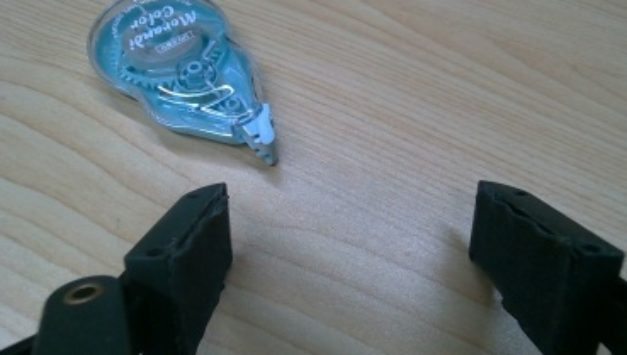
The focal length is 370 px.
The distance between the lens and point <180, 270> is 62 mm.
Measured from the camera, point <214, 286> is 78 mm away.
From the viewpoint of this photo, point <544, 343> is 66 mm away.
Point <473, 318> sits 97 mm from the camera.
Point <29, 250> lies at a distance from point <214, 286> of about 69 mm.
